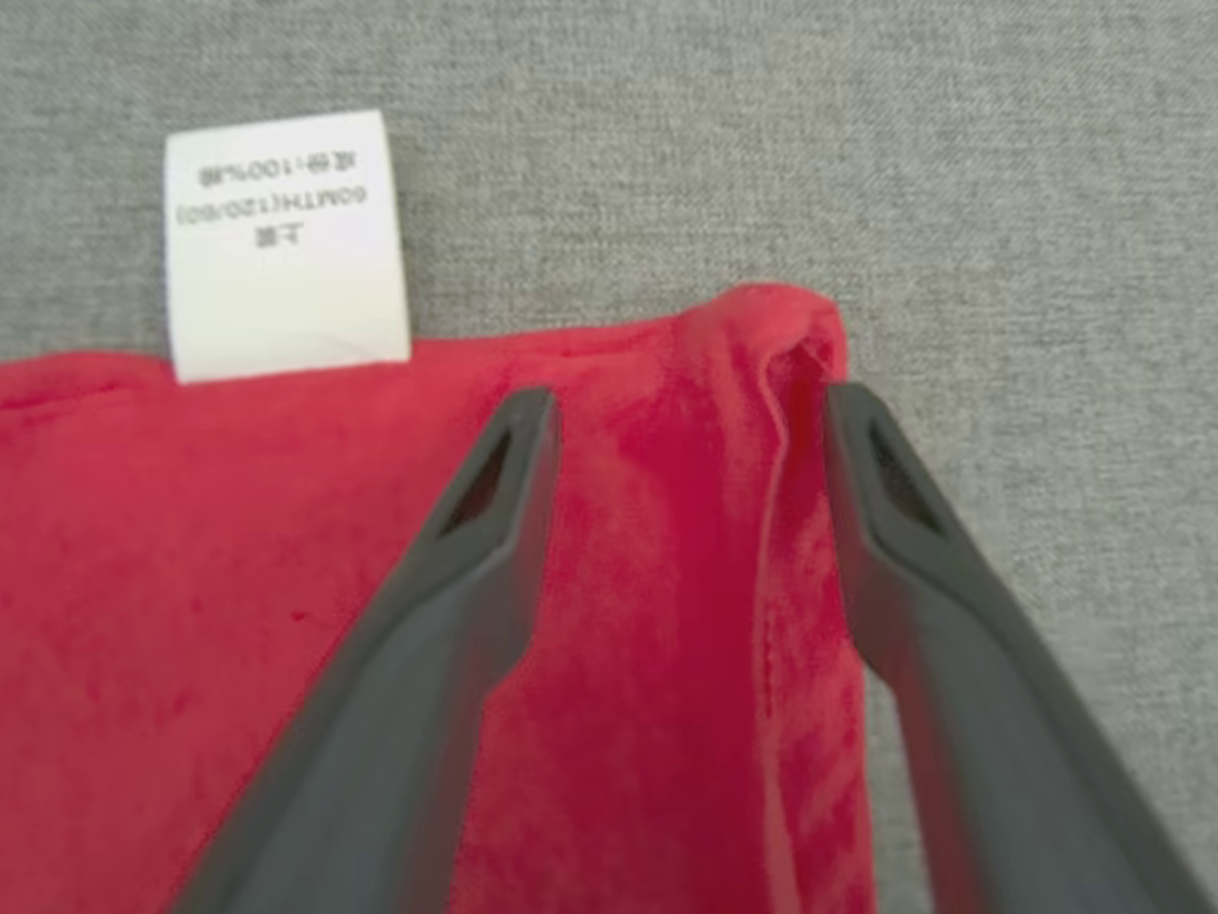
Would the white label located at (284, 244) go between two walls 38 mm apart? yes
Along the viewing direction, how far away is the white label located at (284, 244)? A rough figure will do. about 11 cm
